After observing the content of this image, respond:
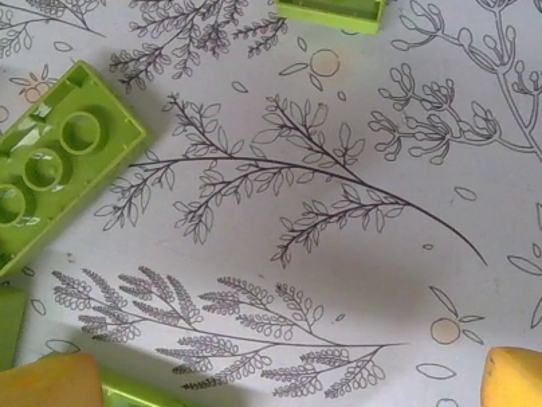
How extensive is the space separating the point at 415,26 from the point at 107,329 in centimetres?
13.6

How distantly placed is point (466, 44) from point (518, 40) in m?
0.02

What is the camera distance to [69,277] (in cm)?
17.1

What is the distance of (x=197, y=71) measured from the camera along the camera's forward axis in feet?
0.55

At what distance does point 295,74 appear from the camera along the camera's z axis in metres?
0.16

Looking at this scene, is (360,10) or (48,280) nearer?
(360,10)

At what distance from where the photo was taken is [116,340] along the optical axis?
0.556 ft

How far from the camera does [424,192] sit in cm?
15.9

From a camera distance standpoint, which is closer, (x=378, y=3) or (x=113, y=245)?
(x=378, y=3)

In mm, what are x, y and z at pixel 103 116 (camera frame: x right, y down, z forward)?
(-51, -27, 161)

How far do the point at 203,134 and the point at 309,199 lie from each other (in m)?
0.04

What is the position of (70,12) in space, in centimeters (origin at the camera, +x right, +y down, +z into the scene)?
(-6.7, -6.3, 17.2)

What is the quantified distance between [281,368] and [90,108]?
99 millimetres

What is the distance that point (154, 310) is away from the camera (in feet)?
0.55

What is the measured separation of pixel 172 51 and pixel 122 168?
0.134ft

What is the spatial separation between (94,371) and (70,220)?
8.3cm

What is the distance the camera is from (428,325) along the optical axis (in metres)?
0.16

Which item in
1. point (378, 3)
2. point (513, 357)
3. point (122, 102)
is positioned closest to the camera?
point (513, 357)

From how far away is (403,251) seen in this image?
0.523 feet

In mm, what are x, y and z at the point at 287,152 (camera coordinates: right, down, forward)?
(5, -16, 163)

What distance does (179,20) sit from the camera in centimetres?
16.8

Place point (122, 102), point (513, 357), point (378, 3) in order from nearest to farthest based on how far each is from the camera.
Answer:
point (513, 357)
point (378, 3)
point (122, 102)
